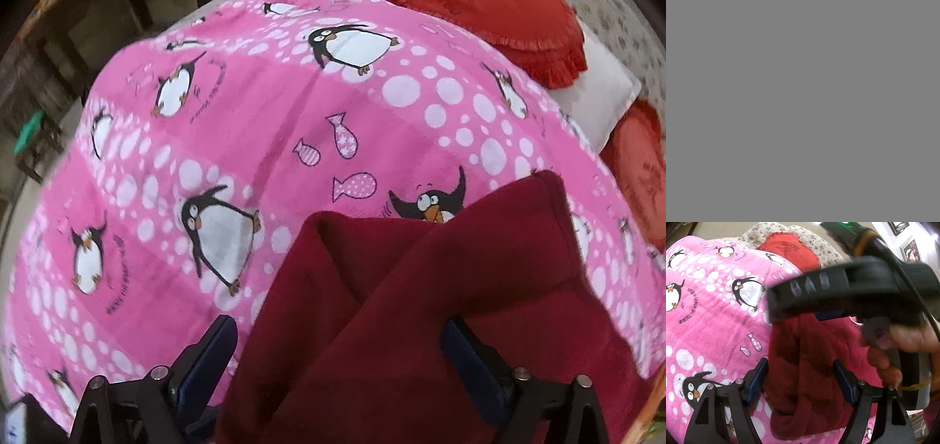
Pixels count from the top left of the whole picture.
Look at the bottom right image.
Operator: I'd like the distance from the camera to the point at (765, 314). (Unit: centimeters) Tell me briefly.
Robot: It's about 14.1 centimeters away.
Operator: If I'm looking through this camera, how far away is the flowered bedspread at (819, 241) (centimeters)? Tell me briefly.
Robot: It's about 62.1 centimeters away.
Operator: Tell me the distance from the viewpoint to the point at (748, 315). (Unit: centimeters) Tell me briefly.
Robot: Its depth is about 12.3 centimeters.
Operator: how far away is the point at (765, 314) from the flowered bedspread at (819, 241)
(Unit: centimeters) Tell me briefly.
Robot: I get 85.9 centimeters.
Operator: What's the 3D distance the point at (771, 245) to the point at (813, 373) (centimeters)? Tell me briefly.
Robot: Estimated: 67.0 centimeters.
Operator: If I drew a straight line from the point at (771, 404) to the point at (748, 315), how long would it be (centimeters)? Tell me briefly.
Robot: Just about 10.7 centimeters.
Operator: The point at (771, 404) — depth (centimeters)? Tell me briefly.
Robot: 9.1 centimeters, roughly.
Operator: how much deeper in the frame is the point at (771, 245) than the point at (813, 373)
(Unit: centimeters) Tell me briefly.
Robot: Approximately 34.2 centimeters.
